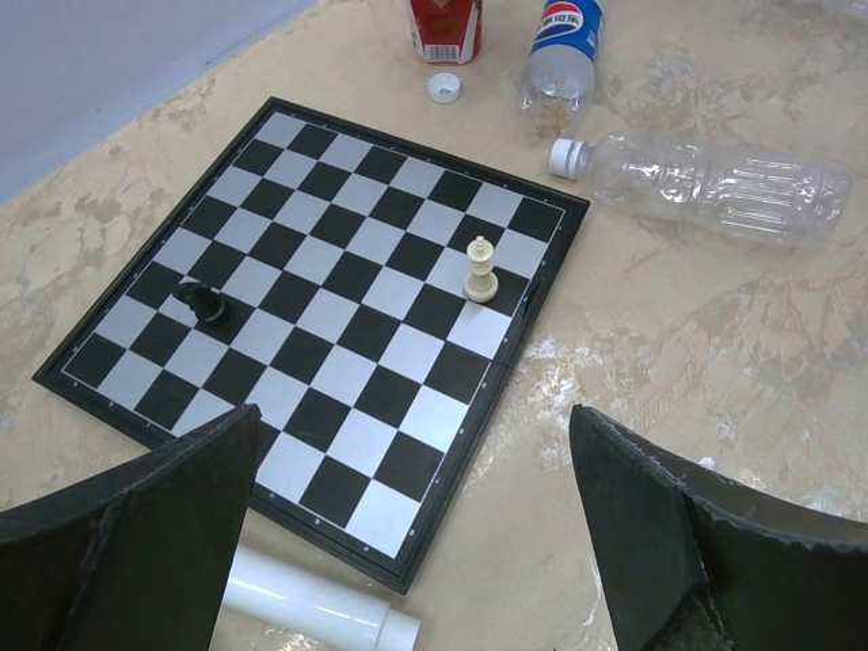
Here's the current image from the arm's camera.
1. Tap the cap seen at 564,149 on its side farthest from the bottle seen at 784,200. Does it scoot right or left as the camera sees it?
Right.
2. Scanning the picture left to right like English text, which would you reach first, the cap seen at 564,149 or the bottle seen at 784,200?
The cap.
